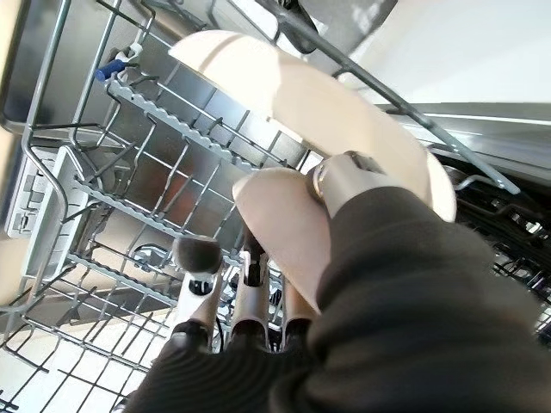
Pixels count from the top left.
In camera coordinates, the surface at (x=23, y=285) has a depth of 30.2 cm.
